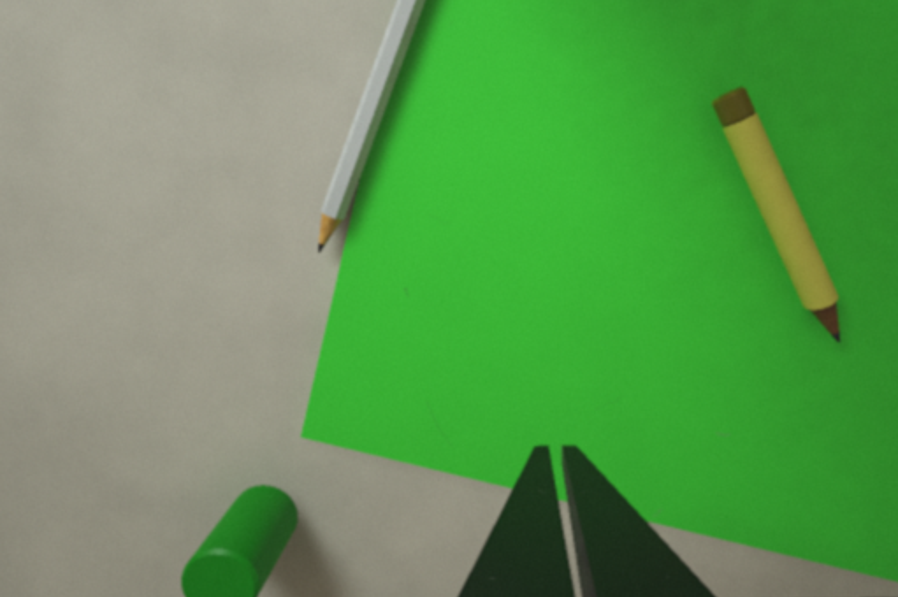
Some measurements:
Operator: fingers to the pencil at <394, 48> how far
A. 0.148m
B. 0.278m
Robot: A
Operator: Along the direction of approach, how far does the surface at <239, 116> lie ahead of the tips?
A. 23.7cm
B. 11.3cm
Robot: B
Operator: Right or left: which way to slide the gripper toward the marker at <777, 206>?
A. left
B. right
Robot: B
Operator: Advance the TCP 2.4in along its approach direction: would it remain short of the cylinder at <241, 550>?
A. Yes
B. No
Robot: A
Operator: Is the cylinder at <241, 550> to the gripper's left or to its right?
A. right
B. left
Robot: B
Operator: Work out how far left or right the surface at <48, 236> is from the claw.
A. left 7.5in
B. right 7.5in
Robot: A
